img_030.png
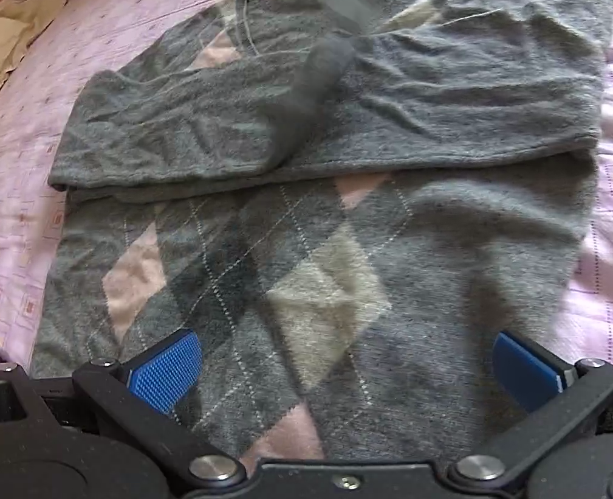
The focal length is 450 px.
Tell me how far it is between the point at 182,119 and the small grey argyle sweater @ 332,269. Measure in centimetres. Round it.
18 cm
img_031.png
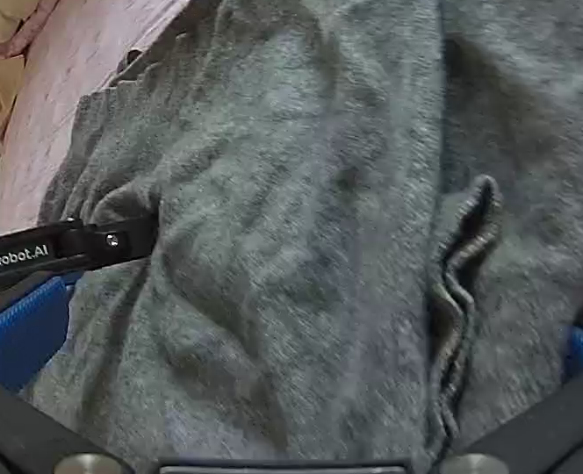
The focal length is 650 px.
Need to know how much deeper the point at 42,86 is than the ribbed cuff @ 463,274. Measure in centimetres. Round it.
55 cm
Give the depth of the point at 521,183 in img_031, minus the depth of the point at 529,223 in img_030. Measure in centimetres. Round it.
-7 cm
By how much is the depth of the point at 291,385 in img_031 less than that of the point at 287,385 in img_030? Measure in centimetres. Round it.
7 cm
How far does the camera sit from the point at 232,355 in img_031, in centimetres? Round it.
18 cm
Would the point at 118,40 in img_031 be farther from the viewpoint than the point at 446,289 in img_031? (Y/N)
Y
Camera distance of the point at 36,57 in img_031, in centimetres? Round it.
79 cm
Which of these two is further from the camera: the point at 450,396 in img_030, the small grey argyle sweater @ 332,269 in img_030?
The small grey argyle sweater @ 332,269 in img_030
